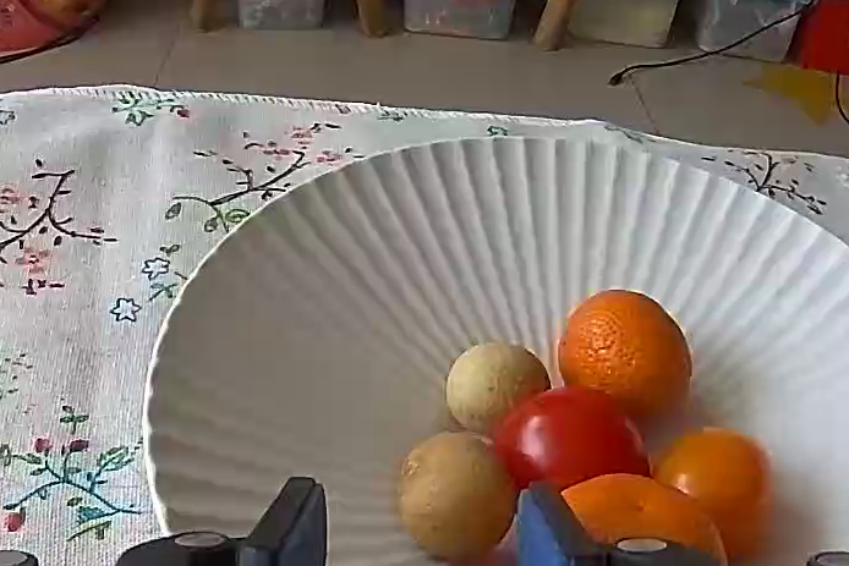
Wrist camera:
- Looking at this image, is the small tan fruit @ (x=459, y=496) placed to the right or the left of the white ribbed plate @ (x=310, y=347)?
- right
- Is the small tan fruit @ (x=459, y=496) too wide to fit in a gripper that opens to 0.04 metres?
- no
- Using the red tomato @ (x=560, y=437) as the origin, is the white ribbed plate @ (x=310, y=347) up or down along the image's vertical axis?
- up
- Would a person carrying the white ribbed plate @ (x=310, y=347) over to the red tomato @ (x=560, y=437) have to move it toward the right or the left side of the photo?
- right
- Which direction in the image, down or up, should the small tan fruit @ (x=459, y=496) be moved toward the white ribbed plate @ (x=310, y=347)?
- up
